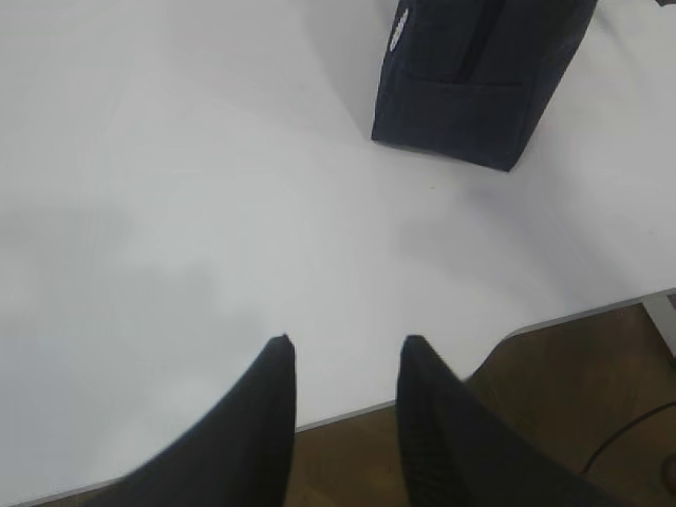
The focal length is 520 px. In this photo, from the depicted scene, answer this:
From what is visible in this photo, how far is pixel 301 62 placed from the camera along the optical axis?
0.414m

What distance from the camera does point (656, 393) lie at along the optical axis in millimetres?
988

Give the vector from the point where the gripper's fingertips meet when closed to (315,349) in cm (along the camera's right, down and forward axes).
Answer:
(-1.6, 3.2, 19.1)

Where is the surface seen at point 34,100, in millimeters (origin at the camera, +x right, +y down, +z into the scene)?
(-219, -97, 378)

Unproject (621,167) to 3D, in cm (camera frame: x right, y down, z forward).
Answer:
(21.1, -5.1, 39.1)

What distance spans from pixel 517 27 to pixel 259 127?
0.188m

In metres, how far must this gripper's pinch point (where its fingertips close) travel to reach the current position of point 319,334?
0.197

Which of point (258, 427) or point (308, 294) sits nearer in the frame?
point (258, 427)

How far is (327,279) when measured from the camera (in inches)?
13.07

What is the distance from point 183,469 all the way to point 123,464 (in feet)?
0.790

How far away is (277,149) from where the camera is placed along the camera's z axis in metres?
0.375

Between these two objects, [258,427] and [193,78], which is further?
[193,78]

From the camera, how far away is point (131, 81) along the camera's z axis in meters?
0.391

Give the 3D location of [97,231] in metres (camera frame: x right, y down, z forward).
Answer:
(-0.154, -0.003, 0.334)

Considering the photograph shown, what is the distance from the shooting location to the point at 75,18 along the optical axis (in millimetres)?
419

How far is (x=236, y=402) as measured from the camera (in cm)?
8.8

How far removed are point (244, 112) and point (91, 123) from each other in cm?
10.7

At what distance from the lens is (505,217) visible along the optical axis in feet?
1.190

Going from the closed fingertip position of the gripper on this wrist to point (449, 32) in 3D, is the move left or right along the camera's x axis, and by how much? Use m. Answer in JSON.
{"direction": "right", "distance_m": 0.058}

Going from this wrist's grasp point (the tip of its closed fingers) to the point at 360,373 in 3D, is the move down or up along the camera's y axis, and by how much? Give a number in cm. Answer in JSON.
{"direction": "down", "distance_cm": 4.5}

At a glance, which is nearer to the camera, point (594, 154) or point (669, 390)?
point (594, 154)

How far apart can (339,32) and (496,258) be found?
22.7 cm

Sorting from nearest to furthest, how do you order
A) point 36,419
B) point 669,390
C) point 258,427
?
point 258,427 → point 36,419 → point 669,390

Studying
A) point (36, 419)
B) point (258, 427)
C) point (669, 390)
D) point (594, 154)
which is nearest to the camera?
point (258, 427)

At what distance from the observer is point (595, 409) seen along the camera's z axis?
0.970 metres

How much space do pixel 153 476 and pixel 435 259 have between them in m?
0.289

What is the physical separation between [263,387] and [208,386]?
0.726 feet
